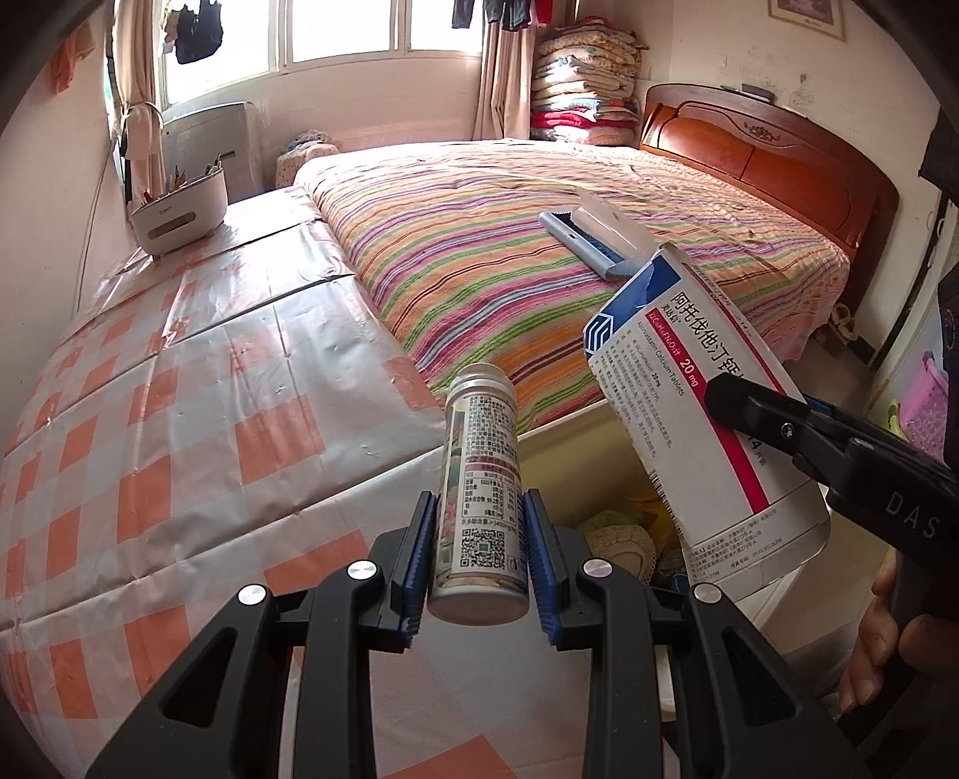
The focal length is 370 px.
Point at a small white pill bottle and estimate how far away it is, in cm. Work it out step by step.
Pixel: (480, 480)
Edge pixels: (440, 494), (521, 494)
Apparent size = 521 - 440 = 81 px
Actual size ≈ 2.5 cm
Depth = focal length × actual size / apparent size = 370 × 2.5 / 81 = 11.4 cm
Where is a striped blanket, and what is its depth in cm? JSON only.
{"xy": [540, 270], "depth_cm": 34.6}
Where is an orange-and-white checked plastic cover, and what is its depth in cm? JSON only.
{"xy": [180, 420], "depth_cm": 20.9}
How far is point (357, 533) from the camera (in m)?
0.166
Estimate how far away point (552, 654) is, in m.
0.129
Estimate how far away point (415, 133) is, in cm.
207.2
